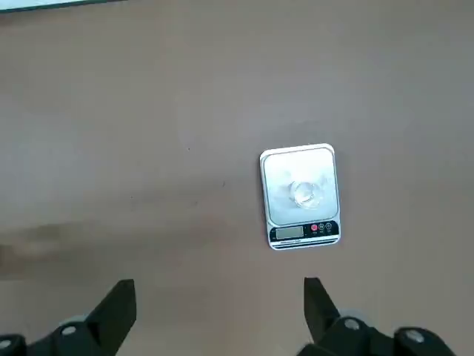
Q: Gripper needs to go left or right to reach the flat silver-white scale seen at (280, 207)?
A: right
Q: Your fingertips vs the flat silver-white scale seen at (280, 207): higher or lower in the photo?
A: lower
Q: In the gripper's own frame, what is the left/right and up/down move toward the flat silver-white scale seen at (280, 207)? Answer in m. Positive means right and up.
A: (0.09, -0.05)
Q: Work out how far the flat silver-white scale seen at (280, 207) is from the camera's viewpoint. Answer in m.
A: 0.57
